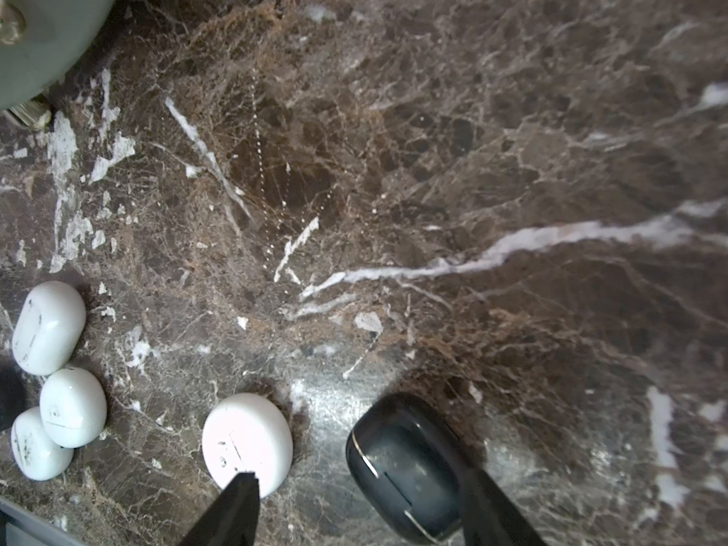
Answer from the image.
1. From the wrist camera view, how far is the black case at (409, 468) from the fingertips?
0.043 metres
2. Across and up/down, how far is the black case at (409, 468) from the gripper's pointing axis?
right 0.021 metres / down 0.026 metres
